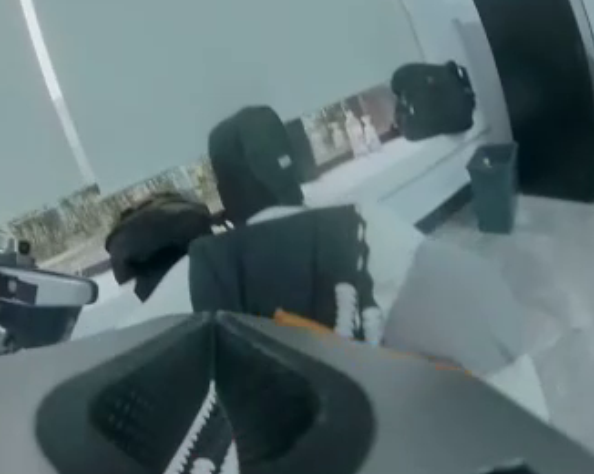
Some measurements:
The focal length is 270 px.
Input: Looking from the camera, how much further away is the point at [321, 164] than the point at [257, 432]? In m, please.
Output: 1.152 m
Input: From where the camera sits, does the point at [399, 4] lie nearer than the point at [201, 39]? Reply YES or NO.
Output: NO
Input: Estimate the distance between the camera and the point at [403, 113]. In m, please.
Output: 1.200 m
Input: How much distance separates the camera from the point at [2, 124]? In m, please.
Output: 0.560 m
